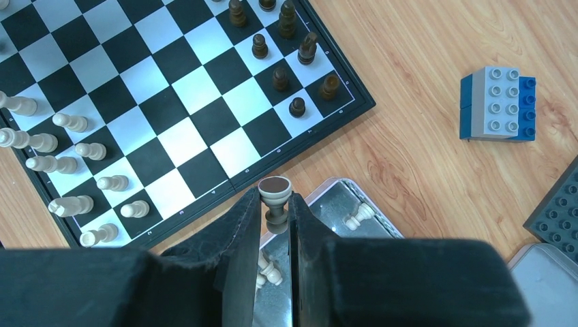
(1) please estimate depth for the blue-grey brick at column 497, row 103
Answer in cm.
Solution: 26.2 centimetres.
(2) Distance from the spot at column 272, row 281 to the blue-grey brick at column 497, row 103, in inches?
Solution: 10.4 inches.
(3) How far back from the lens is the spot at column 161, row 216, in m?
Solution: 0.273 metres.
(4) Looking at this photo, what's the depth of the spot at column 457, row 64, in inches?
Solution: 12.1 inches.
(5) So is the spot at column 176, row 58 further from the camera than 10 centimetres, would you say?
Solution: Yep.
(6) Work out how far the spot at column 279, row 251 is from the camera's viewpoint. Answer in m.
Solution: 0.289 metres.
